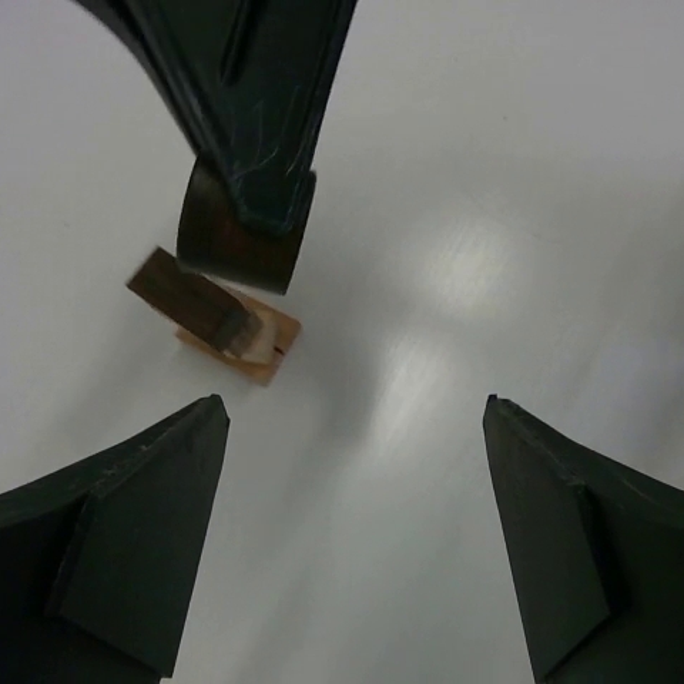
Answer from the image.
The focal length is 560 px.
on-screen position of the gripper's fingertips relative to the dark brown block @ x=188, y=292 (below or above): Below.
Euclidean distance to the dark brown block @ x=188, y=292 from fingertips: 19.3 cm.
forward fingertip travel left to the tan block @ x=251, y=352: 14.8 cm.
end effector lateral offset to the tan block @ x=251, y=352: 7.4 cm to the left.
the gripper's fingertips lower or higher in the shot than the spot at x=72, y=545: Higher.
